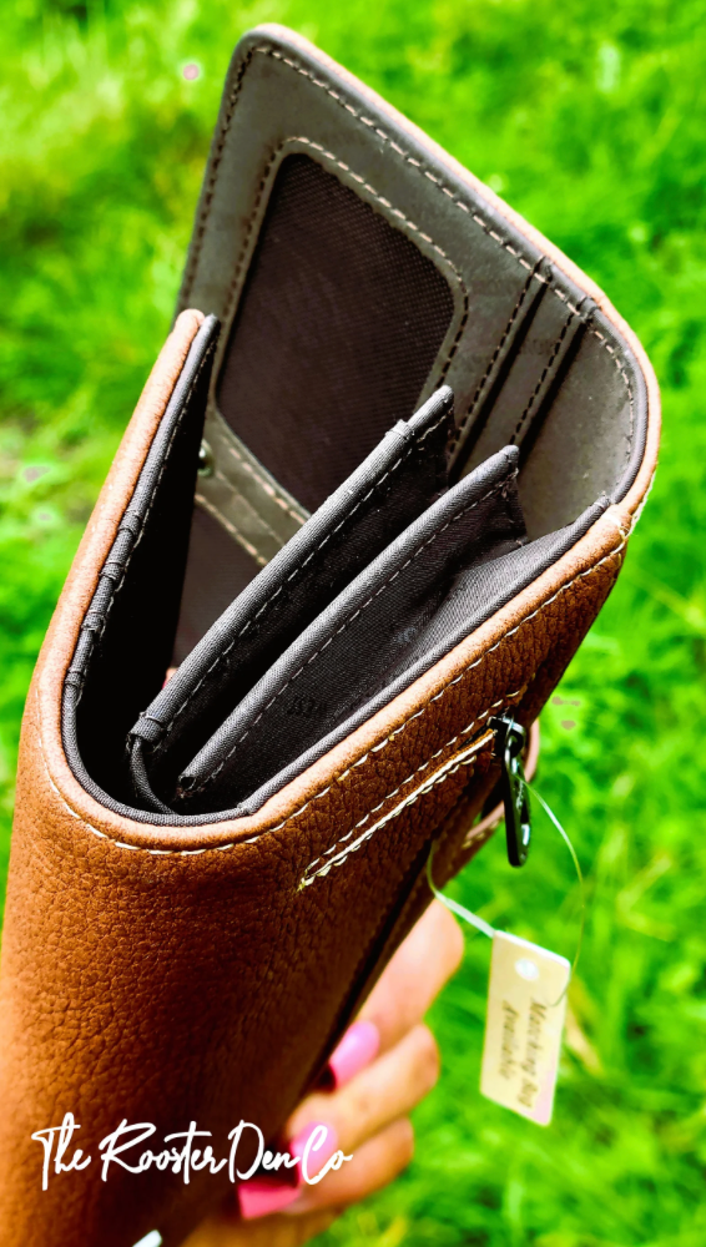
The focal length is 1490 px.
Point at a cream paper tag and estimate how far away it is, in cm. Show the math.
Location: (523, 1026)
Edge pixels: (523, 1116), (525, 942)
Apparent size = √((525 − 523)² + (1116 − 942)²) = 174 px
Physical size ≈ 4.5 cm
Distance from the camera = focal length × physical size ÷ apparent size = 1490 × 4.5 ÷ 174 = 38.5 cm
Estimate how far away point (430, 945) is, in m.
0.474
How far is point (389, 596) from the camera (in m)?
0.307
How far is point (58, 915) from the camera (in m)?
0.303
